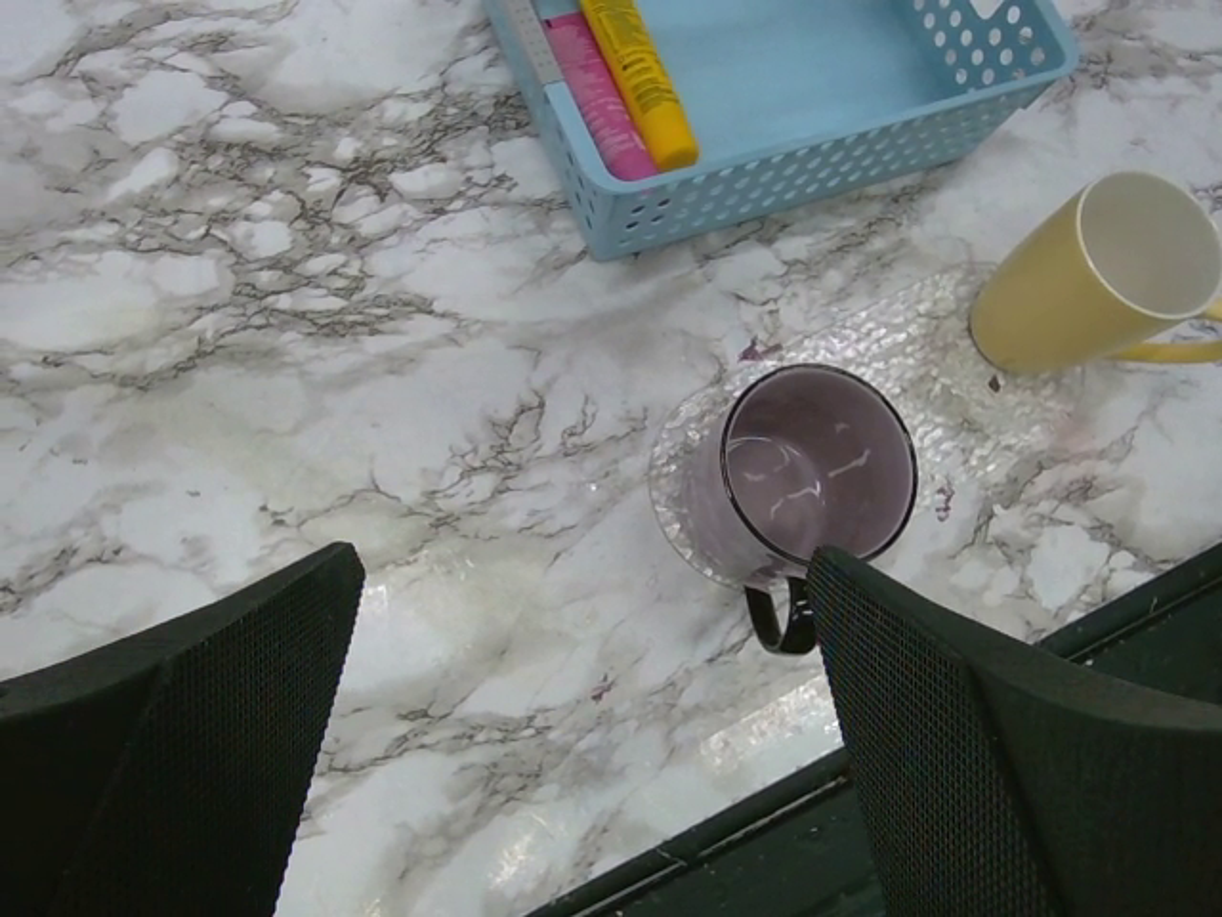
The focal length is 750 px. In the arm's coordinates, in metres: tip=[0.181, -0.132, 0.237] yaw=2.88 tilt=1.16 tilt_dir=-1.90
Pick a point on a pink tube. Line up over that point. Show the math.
Pink tube: at (569, 39)
Going straight down, the gripper lands at: (529, 636)
Error right in the image ~ 0.011 m
Error up in the image ~ 0.346 m
Image right, in the arm's axes = (cos(yaw), sin(yaw)) = (cos(2.88), sin(2.88)) = (-0.966, 0.259)
Image up, in the arm's axes = (-sin(yaw), cos(yaw)) = (-0.259, -0.966)
Move = error right * image right + error up * image up = 0.011 * (-0.966, 0.259) + 0.346 * (-0.259, -0.966) = (-0.100, -0.331) m
New position = tip + move = (0.181, -0.132) + (-0.100, -0.331) = (0.081, -0.463) m
Length of the move = sqrt((-0.100)**2 + (-0.331)**2) = 0.346 m
Lined up to begin with (within 0.02 m)? 0.346 >= 0.02, so no
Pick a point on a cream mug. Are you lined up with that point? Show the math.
Cream mug: at (1121, 266)
Going straight down, the gripper lands at: (529, 636)
Error right in the image ~ 0.310 m
Error up in the image ~ 0.194 m
Image right, in the arm's axes = (cos(yaw), sin(yaw)) = (cos(2.88), sin(2.88)) = (-0.966, 0.259)
Image up, in the arm's axes = (-sin(yaw), cos(yaw)) = (-0.259, -0.966)
Move = error right * image right + error up * image up = 0.310 * (-0.966, 0.259) + 0.194 * (-0.259, -0.966) = (-0.350, -0.107) m
New position = tip + move = (0.181, -0.132) + (-0.350, -0.107) = (-0.169, -0.239) m
Length of the move = sqrt((-0.350)**2 + (-0.107)**2) = 0.366 m
Lined up (within 0.02 m)? 0.366 >= 0.02, so no
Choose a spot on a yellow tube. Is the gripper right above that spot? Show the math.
Yellow tube: at (617, 27)
Going straight down, the gripper lands at: (529, 636)
Error right in the image ~ 0.037 m
Error up in the image ~ 0.341 m
Image right, in the arm's axes = (cos(yaw), sin(yaw)) = (cos(2.88), sin(2.88)) = (-0.966, 0.259)
Image up, in the arm's axes = (-sin(yaw), cos(yaw)) = (-0.259, -0.966)
Move = error right * image right + error up * image up = 0.037 * (-0.966, 0.259) + 0.341 * (-0.259, -0.966) = (-0.124, -0.320) m
New position = tip + move = (0.181, -0.132) + (-0.124, -0.320) = (0.057, -0.452) m
Length of the move = sqrt((-0.124)**2 + (-0.320)**2) = 0.343 m
Lined up (within 0.02 m)? 0.343 >= 0.02, so no
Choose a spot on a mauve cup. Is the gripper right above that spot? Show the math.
Mauve cup: at (808, 463)
Going straight down, the gripper lands at: (529, 636)
Error right in the image ~ 0.142 m
Error up in the image ~ 0.089 m
Image right, in the arm's axes = (cos(yaw), sin(yaw)) = (cos(2.88), sin(2.88)) = (-0.966, 0.259)
Image up, in the arm's axes = (-sin(yaw), cos(yaw)) = (-0.259, -0.966)
Move = error right * image right + error up * image up = 0.142 * (-0.966, 0.259) + 0.089 * (-0.259, -0.966) = (-0.160, -0.049) m
New position = tip + move = (0.181, -0.132) + (-0.160, -0.049) = (0.021, -0.181) m
Length of the move = sqrt((-0.160)**2 + (-0.049)**2) = 0.167 m
Lined up (within 0.02 m)? 0.167 >= 0.02, so no
